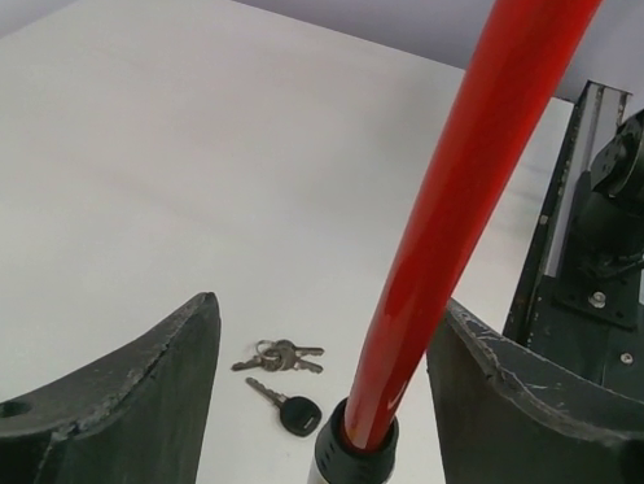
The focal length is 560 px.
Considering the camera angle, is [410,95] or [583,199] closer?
[583,199]

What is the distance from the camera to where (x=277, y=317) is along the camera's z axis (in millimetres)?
454

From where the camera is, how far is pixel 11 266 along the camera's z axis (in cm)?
47.0

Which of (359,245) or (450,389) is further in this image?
(359,245)

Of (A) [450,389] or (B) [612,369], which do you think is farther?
(B) [612,369]

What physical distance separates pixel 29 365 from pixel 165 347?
36.5 centimetres

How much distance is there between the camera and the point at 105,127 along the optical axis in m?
0.608

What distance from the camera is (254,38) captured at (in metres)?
0.768

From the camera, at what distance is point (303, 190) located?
0.562 m

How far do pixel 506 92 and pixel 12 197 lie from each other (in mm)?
557

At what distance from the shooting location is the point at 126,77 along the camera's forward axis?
678mm

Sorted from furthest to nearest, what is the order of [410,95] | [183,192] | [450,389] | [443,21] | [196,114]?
1. [443,21]
2. [410,95]
3. [196,114]
4. [183,192]
5. [450,389]

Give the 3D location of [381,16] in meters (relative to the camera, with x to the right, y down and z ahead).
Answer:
(0.086, -0.328, 0.805)

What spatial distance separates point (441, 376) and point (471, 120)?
0.073 m

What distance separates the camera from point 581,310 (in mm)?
468

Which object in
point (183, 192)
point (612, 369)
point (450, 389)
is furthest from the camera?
point (183, 192)

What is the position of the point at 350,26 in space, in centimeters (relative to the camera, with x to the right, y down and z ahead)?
(4.3, -32.4, 83.5)

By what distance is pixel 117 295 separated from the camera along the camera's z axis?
18.03 inches

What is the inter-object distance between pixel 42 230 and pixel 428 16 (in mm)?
574

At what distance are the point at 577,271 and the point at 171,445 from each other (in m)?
0.470

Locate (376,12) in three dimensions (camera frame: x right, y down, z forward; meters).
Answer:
(0.079, -0.333, 0.804)

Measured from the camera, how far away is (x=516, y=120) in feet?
0.221

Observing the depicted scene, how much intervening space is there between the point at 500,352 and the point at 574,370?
15.11 inches
